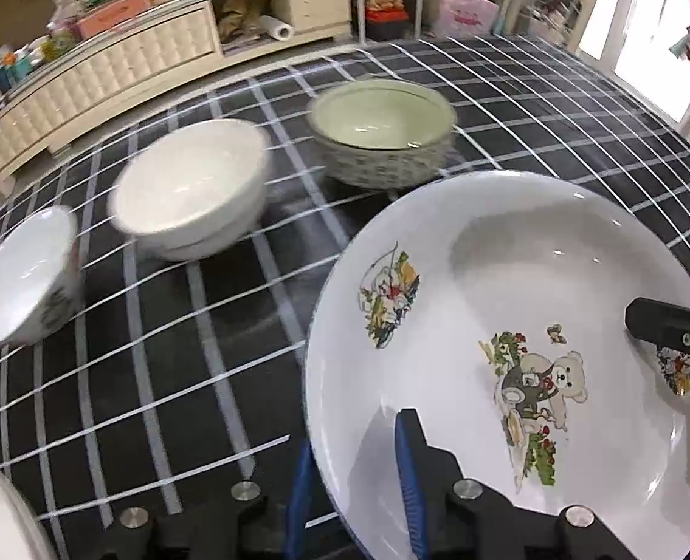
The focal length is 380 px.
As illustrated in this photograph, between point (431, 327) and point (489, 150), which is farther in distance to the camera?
point (489, 150)

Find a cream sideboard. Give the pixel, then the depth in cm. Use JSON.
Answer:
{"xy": [137, 59], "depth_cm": 110.9}

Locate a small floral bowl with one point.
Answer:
(27,278)

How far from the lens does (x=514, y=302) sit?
0.141m

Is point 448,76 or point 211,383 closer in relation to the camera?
point 211,383

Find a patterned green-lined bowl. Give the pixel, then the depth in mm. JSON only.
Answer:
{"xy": [380, 132], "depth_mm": 292}

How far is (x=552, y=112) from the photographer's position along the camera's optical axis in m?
0.347

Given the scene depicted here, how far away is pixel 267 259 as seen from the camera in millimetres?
244

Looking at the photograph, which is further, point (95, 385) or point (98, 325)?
point (98, 325)

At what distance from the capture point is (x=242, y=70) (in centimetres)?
135.8

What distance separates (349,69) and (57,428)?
1.509ft

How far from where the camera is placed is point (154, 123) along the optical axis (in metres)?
0.370

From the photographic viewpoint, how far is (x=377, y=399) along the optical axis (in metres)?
0.114

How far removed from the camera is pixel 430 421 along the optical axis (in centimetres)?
11.7

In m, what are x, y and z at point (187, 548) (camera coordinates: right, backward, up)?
(-0.033, -0.056, -0.053)

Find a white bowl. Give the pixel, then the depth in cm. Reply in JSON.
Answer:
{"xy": [191, 187], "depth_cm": 26.6}

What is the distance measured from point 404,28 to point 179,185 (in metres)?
1.682

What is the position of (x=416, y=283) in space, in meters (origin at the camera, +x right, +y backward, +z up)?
(0.026, -0.134, -0.001)

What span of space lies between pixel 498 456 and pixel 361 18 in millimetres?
1763

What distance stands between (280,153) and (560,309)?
25.5 cm

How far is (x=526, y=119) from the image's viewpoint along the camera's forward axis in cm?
33.4
